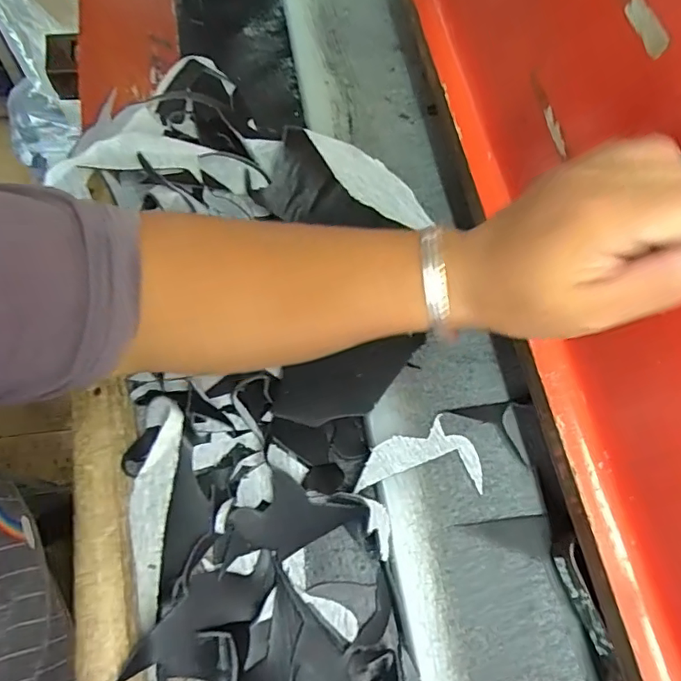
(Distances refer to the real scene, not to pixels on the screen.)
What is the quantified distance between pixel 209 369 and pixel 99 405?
0.154 meters

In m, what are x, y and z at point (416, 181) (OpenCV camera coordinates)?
(0.078, -0.164, 0.551)

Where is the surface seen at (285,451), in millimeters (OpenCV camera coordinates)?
(-46, 94, 454)

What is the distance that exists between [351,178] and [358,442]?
25.5 centimetres

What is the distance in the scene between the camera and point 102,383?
16.75 inches

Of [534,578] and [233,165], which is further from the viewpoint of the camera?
[233,165]

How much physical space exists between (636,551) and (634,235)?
0.244 meters

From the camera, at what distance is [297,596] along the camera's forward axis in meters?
0.423

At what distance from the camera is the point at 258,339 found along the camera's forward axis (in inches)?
11.26

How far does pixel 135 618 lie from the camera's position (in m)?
0.385

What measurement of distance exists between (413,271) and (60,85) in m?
0.578

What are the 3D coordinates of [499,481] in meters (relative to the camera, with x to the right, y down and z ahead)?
(0.133, 0.118, 0.445)

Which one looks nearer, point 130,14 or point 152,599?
point 152,599

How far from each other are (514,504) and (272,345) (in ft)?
0.874

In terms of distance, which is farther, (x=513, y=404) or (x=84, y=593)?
(x=513, y=404)

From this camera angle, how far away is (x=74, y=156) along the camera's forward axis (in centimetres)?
46.9

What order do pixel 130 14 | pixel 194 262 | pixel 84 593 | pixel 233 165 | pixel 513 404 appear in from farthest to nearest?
pixel 130 14, pixel 233 165, pixel 513 404, pixel 84 593, pixel 194 262

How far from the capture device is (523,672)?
15.48 inches

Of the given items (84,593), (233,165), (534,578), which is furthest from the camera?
(233,165)

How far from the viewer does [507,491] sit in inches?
17.41

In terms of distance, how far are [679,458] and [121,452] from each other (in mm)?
384

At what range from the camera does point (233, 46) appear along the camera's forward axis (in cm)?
64.0

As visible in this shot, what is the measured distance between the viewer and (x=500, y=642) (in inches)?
15.70
